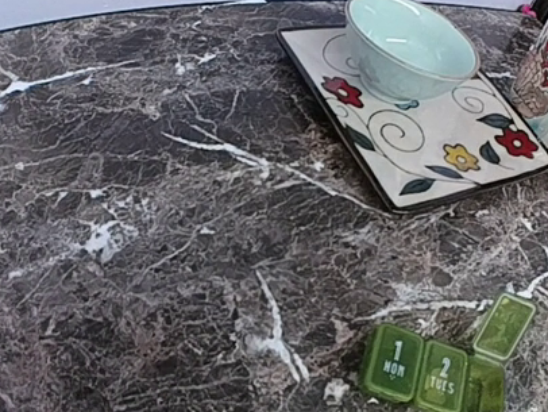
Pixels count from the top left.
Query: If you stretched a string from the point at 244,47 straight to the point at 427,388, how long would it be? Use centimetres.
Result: 31.7cm
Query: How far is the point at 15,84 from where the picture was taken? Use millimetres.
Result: 322mm
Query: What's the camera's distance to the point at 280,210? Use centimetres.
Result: 30.3cm
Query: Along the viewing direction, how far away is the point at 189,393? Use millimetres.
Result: 222mm
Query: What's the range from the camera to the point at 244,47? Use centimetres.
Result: 40.1cm
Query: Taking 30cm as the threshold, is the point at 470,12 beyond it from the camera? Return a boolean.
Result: true
